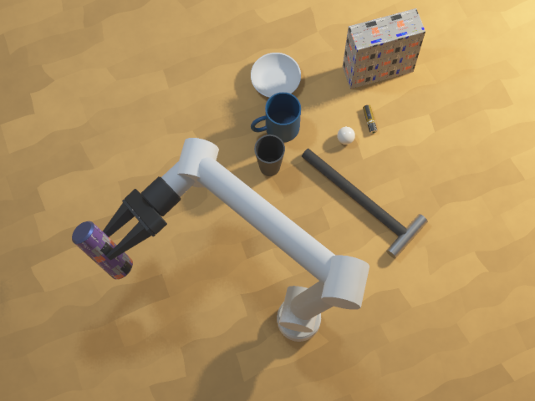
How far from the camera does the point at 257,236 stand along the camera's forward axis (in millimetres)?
2187

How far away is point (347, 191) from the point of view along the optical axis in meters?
2.199

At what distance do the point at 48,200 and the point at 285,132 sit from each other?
547mm

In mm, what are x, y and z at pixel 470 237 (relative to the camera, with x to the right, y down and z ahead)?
(443, 81, 2184)

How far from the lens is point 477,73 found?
231.2 cm

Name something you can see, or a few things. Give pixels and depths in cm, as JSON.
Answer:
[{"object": "battery", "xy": [369, 119], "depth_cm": 225.7}, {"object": "box", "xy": [383, 48], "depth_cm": 214.5}]

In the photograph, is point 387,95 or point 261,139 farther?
point 387,95

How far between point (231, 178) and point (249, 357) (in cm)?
42.5

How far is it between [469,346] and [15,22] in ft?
4.188

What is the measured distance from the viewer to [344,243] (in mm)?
2181

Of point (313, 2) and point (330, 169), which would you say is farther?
point (313, 2)

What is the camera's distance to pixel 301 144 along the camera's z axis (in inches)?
88.83

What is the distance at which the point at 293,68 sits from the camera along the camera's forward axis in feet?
7.546

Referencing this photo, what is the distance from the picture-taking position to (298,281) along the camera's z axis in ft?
7.069

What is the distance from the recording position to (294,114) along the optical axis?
2.267 meters

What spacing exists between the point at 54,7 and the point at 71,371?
34.17 inches

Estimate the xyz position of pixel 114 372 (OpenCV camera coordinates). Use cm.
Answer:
(-32.1, 35.9, 209.3)

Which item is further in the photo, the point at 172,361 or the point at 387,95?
the point at 387,95
